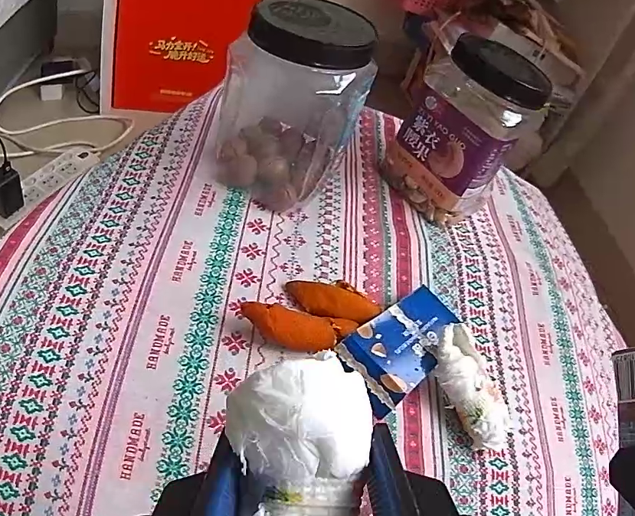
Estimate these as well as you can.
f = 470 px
The distance between the lens and the point at x=232, y=462 is nine centimetres.
The range from the camera to the point at x=499, y=404 is thirty centimetres.
Between the point at x=11, y=401 and the crumpled white tissue wad seen at x=303, y=469, the object deeper in the scene is the point at x=11, y=401.
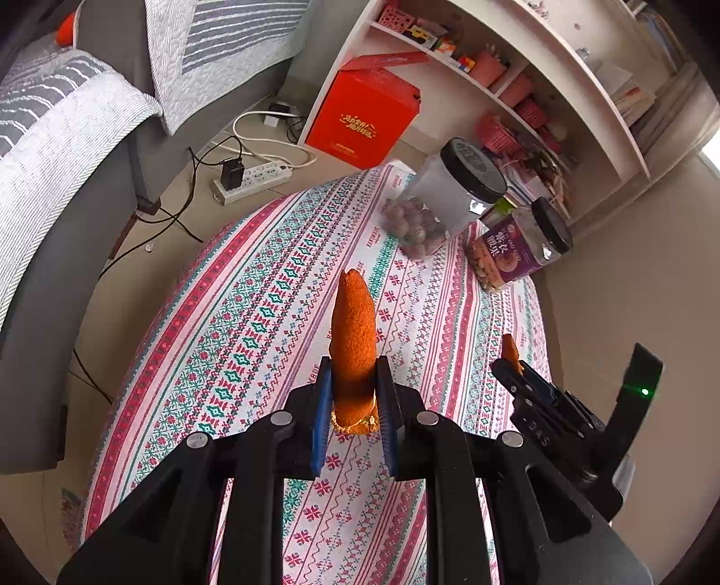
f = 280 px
The distance between the lens and the curled orange peel strip seen at x=354, y=347 is eleven centimetres.
The range from the camera to the point at x=438, y=424 is seven centimetres.
Between the point at x=574, y=406 and the point at x=389, y=81, the object deeper in the scene is the point at x=389, y=81.
